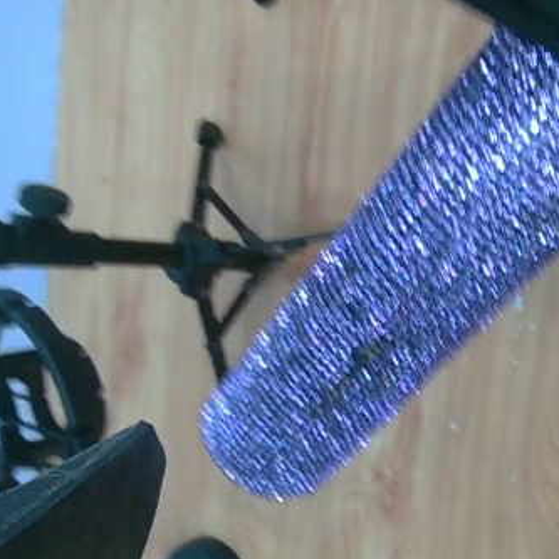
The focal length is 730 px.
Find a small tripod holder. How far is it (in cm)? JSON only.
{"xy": [19, 438], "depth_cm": 26.5}
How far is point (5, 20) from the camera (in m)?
0.598
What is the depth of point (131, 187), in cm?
55.5
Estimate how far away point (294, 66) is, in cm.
42.5
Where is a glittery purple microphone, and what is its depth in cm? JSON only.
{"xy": [532, 146], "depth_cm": 12.6}
